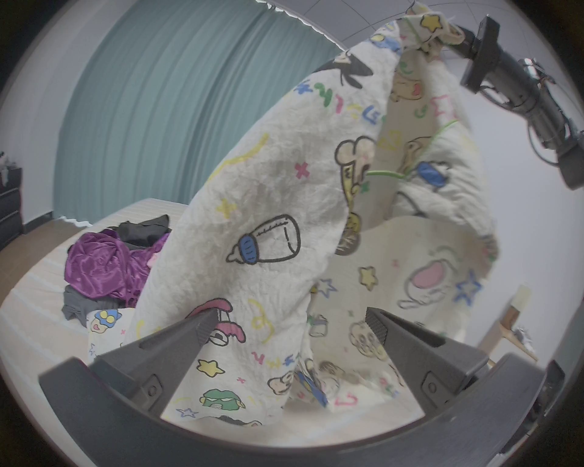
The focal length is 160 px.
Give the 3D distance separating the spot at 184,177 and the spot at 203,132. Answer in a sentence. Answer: They're about 42.3 centimeters apart.
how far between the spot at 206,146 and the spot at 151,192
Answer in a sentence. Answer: That's roughly 64.4 centimeters.
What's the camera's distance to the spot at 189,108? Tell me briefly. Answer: About 97.6 centimeters from the camera.
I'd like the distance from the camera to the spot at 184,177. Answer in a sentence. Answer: It's roughly 116.9 centimeters from the lens.
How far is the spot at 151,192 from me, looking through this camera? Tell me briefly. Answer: About 108.0 centimeters.
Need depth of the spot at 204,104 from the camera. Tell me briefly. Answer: Around 101.5 centimeters.
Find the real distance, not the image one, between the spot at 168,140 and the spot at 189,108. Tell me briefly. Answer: About 33.9 centimeters, straight-line.
